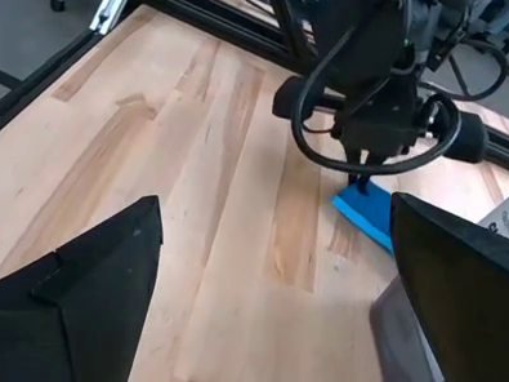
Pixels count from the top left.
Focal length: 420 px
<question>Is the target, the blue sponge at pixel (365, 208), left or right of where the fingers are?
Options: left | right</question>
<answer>right</answer>
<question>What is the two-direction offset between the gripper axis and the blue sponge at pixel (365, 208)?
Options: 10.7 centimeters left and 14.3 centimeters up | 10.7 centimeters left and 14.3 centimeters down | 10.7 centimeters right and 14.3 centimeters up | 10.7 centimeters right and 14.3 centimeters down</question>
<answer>10.7 centimeters right and 14.3 centimeters down</answer>
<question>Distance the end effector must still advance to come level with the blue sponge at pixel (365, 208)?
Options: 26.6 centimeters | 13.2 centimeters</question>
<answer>26.6 centimeters</answer>
